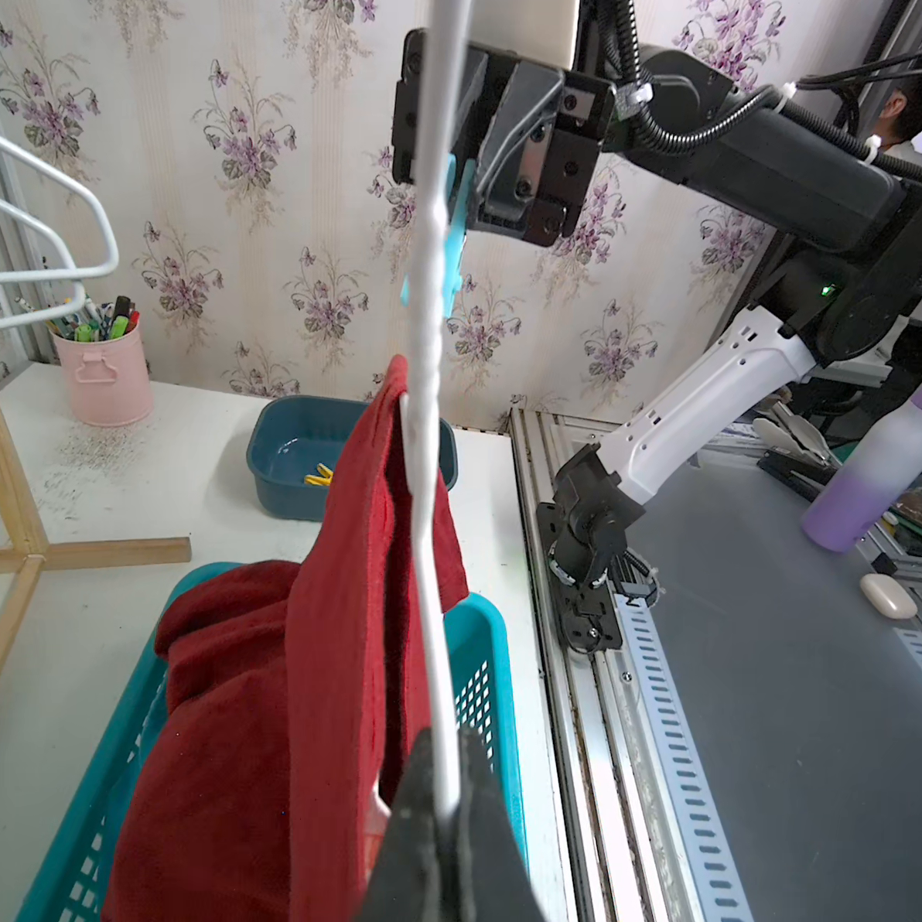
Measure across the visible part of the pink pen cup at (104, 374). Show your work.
True span ≈ 10.5 cm
Edges: (98, 342), (115, 425)
Apparent span = √((115 − 98)² + (425 − 342)²) = 85 px
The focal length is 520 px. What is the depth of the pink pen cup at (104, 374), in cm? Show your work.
Depth = focal length × true span ÷ apparent span = 520 × 10.5 ÷ 85 = 64.2 cm
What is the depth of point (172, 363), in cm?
83.2
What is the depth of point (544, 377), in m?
0.850
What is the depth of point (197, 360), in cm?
83.0
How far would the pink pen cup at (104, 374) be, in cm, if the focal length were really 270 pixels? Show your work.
Depth = focal length × true span ÷ apparent span = 270 × 10.5 ÷ 85 = 33.4 cm
